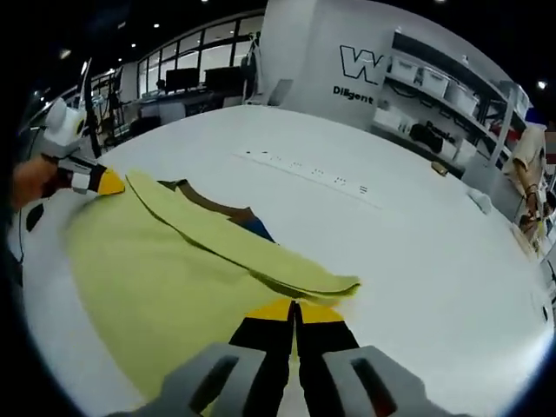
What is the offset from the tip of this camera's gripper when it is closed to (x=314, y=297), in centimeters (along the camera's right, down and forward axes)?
(0.9, 0.9, 0.9)

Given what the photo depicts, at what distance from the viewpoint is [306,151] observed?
389 mm

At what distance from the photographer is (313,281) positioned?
0.466ft

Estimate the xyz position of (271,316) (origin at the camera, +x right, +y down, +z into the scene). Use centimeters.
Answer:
(-0.9, 5.3, 8.7)

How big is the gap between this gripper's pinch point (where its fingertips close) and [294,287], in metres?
0.01

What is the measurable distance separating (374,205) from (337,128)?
516mm

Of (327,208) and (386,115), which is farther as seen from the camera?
(386,115)

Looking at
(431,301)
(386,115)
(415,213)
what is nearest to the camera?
(431,301)

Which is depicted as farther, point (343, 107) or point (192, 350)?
point (343, 107)

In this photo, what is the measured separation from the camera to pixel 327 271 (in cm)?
16.6

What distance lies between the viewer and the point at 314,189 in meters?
0.27

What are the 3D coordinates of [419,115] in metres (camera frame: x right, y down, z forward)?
(1.639, -1.278, 1.596)

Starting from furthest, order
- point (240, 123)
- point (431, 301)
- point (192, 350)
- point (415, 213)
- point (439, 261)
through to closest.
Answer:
point (240, 123) > point (415, 213) > point (439, 261) > point (431, 301) > point (192, 350)

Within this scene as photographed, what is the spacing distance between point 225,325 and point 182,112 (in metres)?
2.18

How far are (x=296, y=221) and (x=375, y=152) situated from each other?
16.98 inches

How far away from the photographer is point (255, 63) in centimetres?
170.1

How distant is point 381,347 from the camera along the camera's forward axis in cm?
11.0

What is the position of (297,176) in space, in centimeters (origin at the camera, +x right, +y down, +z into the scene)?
(1.5, -6.7, 29.4)

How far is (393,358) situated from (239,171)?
1.037 feet

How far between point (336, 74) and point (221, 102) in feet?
4.95

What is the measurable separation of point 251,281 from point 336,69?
8.477 feet

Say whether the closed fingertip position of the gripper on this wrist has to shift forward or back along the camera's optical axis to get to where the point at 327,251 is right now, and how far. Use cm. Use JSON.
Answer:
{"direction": "forward", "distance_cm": 5.7}

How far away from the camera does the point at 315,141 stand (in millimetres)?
461

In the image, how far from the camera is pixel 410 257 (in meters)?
0.19

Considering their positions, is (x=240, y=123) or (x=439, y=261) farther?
(x=240, y=123)

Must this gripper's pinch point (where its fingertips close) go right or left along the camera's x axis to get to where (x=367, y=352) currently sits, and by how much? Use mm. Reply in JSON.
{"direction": "right", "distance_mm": 21}

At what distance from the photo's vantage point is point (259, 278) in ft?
0.47
